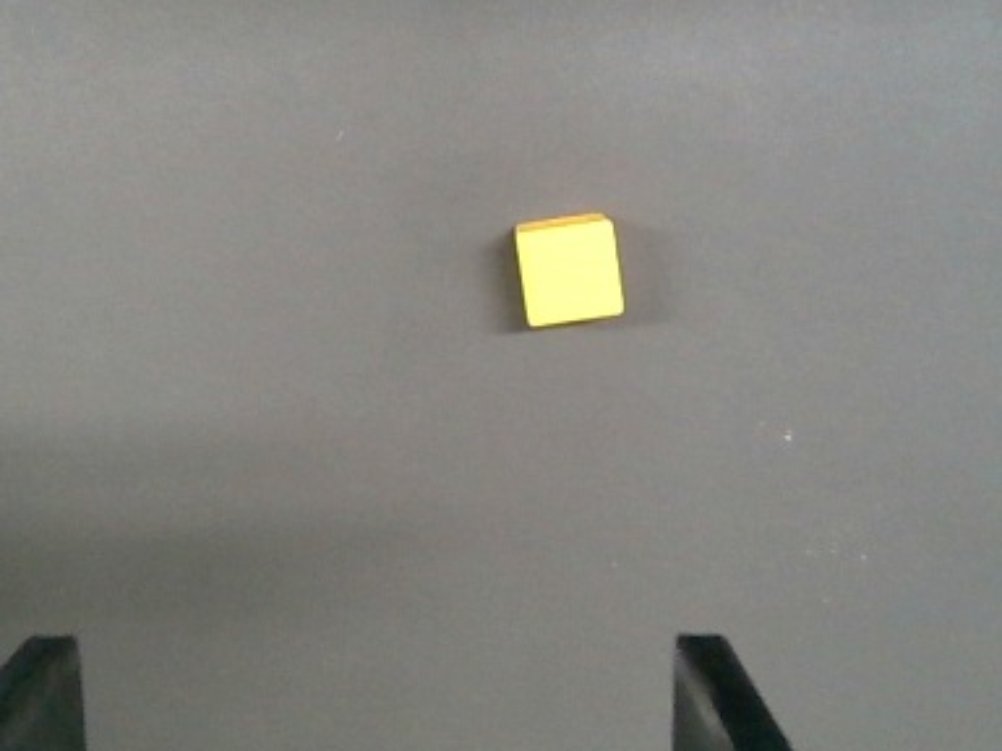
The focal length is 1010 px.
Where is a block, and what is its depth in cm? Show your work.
Pixel: (564, 256)
Edge pixels: (562, 217), (577, 320)
Apparent span = sqrt((577 - 562)^2 + (320 - 217)^2) = 104 px
Real span: about 5.4 cm
Distance from the camera = focal length * real span / apparent span = 1010 * 5.4 / 104 = 52.4 cm
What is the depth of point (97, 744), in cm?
64.1
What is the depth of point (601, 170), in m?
0.564
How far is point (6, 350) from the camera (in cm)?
60.3
